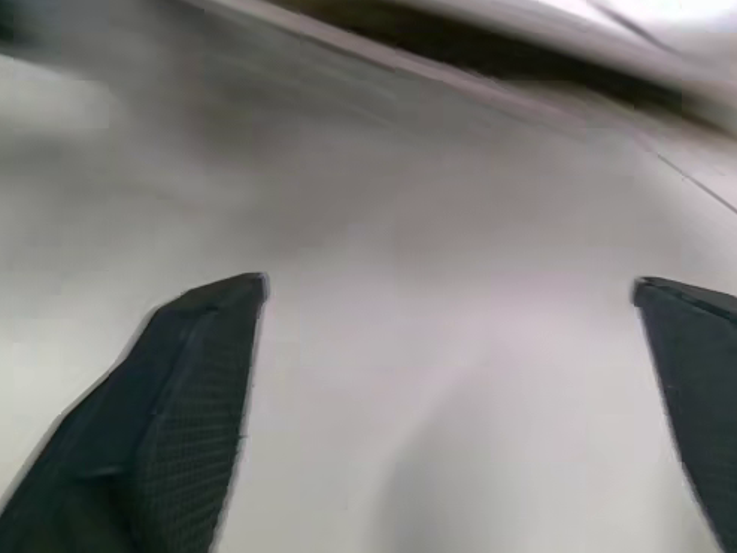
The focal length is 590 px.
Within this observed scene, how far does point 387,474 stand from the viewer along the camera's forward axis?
147mm

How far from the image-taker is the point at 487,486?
15.0 centimetres

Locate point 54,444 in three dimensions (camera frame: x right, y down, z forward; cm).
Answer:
(-3.1, 1.7, 6.1)

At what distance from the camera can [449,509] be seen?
146mm

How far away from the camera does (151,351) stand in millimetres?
71

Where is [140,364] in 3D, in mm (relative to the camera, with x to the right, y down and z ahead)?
(-26, 10, 69)

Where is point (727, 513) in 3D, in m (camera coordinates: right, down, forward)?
(0.046, 0.030, 0.075)

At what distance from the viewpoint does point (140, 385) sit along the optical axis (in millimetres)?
66

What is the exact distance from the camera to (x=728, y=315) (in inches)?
2.97

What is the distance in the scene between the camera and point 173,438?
6.5 cm

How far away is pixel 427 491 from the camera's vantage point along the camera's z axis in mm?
147

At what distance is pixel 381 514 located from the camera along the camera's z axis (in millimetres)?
142
